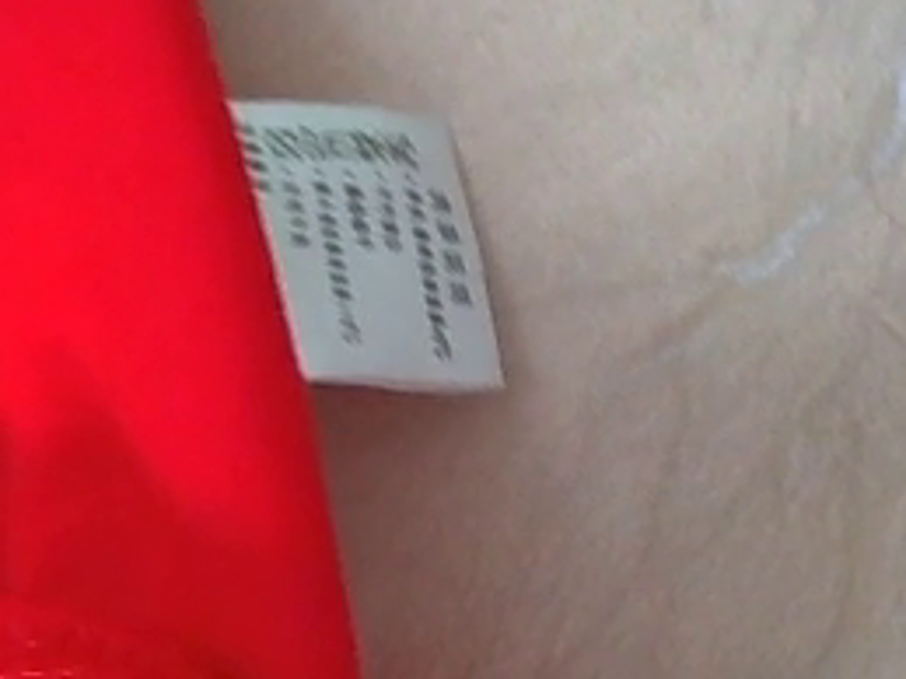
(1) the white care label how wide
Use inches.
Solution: Looks like 0.8 in.
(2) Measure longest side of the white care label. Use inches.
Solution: Looks like 1.2 in.
